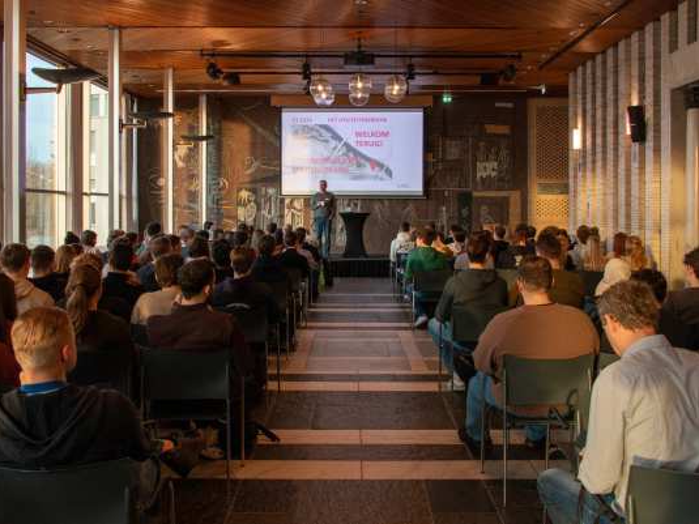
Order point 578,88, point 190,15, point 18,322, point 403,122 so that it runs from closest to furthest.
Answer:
point 18,322
point 190,15
point 578,88
point 403,122

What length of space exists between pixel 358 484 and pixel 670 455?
234 cm

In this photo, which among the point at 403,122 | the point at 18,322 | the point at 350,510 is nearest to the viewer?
the point at 18,322

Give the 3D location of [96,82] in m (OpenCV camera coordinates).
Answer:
(-5.11, -3.61, 17.78)

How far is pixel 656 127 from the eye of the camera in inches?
518

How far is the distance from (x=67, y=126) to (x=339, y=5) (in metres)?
6.70

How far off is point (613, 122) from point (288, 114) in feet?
27.8

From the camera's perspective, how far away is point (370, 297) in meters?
14.6

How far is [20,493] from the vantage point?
7.94 ft

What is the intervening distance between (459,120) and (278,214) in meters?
4.91

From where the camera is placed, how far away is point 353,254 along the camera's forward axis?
19225 mm

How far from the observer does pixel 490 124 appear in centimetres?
2168

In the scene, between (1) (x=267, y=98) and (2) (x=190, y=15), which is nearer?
(2) (x=190, y=15)

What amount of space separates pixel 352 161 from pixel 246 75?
3.89 metres

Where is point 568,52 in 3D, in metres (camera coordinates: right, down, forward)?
(3.82, -3.64, 15.72)

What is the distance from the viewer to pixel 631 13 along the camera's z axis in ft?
40.8

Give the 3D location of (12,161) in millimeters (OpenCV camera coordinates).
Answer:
(-3551, -1060, 9261)

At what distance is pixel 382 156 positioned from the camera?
833 inches

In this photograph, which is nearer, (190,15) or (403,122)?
(190,15)

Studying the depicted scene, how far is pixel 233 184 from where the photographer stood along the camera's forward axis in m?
21.7

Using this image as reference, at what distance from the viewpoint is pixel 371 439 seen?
5711 mm

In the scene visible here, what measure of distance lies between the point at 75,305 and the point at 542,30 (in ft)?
35.4

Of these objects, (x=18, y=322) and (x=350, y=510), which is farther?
(x=350, y=510)
